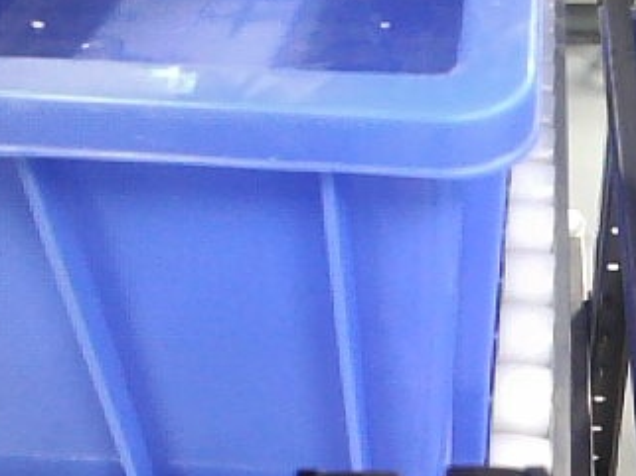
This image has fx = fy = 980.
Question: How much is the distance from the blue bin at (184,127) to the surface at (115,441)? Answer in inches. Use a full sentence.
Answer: The vector from the blue bin at (184,127) to the surface at (115,441) has a length of 4.4 inches.

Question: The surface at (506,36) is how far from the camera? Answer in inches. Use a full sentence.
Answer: By my estimate, the surface at (506,36) is 8.4 inches from the camera.

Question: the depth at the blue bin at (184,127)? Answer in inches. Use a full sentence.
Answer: The camera depth at the blue bin at (184,127) is 7.8 inches.

